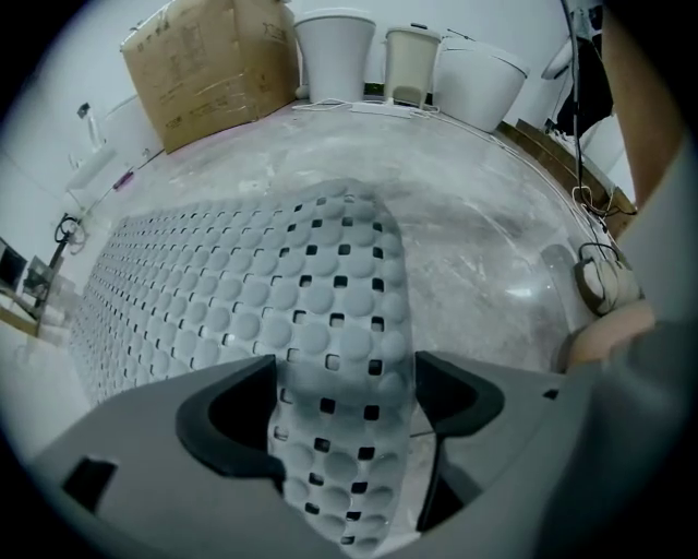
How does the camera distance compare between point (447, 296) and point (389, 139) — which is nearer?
point (447, 296)

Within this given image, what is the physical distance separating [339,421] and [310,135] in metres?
0.475

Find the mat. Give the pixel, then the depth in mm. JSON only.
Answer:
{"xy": [339, 328], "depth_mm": 110}

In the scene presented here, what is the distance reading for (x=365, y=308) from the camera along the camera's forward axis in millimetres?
116

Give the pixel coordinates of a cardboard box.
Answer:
[213,66]

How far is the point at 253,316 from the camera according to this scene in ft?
0.375

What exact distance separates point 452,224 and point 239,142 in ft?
1.773

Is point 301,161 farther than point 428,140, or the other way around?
point 428,140

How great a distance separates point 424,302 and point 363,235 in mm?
79

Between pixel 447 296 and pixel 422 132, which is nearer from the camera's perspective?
pixel 447 296

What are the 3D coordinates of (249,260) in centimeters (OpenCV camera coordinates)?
(-9.2, -1.6, 13.9)

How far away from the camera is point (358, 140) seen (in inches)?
11.21

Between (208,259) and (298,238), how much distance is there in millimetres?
99

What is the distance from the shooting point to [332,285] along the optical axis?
0.125 meters

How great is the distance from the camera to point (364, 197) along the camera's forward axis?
0.569 feet

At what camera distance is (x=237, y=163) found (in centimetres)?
25.1

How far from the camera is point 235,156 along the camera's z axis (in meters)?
0.271

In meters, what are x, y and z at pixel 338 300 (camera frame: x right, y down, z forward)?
(-0.007, 0.017, 0.119)

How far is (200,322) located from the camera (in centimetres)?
10.9
